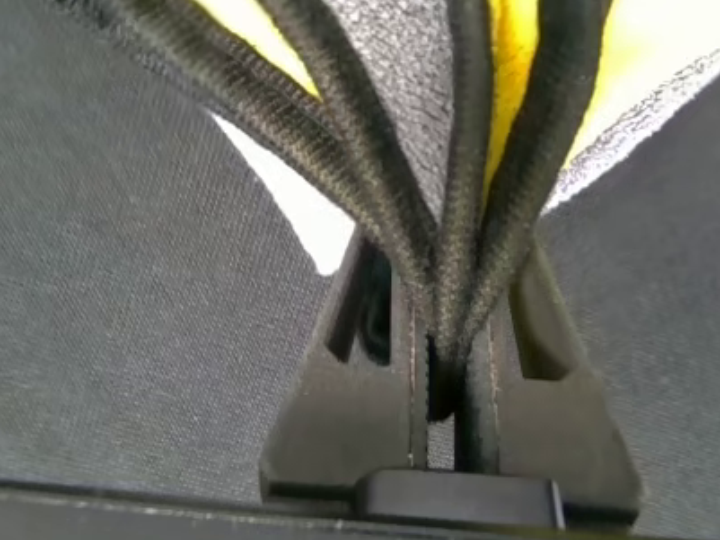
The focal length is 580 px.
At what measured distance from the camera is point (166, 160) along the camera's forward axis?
0.549 ft

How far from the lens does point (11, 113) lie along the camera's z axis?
0.16 m

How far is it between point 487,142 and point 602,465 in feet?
0.16

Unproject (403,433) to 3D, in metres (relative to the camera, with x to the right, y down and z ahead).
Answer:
(0.006, 0.021, 0.074)

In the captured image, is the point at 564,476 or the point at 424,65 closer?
the point at 564,476

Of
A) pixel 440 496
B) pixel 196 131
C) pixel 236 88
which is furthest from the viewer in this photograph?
pixel 196 131

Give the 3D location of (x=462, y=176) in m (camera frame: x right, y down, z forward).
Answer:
(0.015, -0.014, 0.086)

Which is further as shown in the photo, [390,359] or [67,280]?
[67,280]

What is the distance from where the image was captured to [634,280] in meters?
0.19

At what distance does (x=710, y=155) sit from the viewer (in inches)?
7.13

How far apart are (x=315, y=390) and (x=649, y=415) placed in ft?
0.53

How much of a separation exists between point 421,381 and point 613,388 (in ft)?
0.45

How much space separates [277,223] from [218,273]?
2.3cm

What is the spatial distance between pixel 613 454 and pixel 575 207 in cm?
12.1

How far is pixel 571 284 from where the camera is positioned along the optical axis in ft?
0.61

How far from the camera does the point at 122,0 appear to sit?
88mm

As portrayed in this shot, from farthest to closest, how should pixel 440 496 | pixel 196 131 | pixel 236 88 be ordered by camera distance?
pixel 196 131, pixel 236 88, pixel 440 496

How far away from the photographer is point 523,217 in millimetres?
85

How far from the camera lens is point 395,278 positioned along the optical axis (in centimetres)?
9.3

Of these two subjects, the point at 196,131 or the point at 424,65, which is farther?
the point at 196,131

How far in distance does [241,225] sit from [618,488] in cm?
12.7

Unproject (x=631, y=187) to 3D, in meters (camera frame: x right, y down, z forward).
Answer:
(0.087, -0.026, 0.181)

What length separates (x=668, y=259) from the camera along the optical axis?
0.19 metres
